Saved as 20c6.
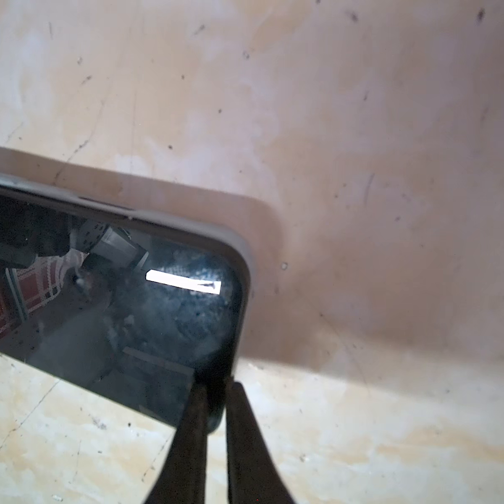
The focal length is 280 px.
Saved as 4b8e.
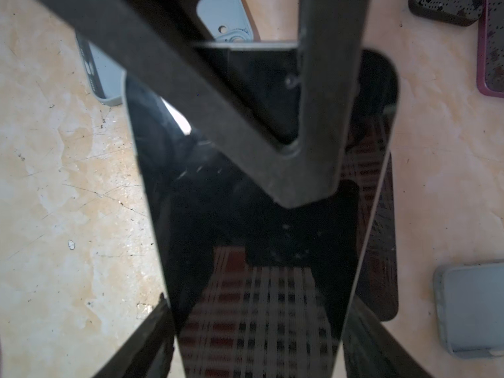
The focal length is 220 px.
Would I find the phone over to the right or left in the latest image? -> right
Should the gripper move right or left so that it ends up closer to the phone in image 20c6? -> left
